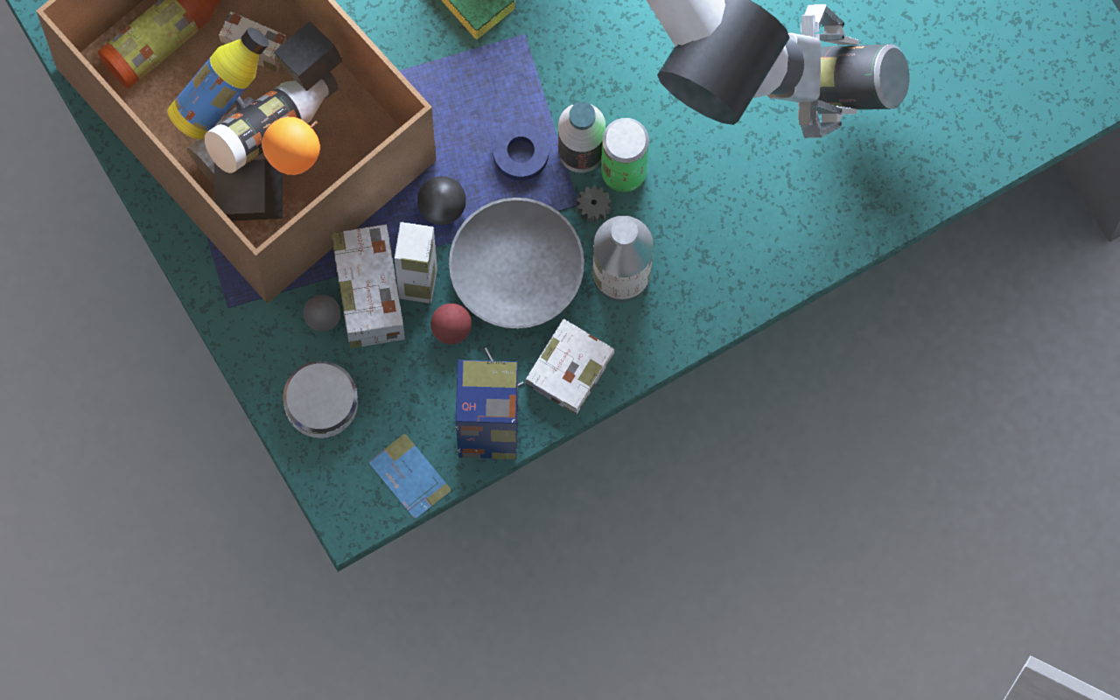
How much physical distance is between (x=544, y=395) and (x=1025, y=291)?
3.134 feet

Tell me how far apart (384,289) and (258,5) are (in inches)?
15.71

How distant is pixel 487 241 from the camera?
5.365 meters

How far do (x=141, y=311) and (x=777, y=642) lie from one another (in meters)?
0.933

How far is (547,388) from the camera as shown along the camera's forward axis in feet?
17.403

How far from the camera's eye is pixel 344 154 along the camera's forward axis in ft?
17.691

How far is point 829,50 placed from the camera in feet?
17.413

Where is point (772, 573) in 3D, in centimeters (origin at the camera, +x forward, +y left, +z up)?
(594.8, -27.3, -28.8)

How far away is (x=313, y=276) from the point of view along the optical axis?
17.589ft

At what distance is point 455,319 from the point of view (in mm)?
5304

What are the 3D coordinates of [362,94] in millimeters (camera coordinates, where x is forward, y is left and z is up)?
(5409, 231, 299)

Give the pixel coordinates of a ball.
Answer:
(441, 200)

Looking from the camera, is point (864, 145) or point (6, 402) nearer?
point (864, 145)

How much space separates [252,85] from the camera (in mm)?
5411

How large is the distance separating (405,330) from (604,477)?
696 millimetres

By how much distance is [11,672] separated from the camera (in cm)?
591.4

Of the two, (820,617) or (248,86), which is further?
(820,617)
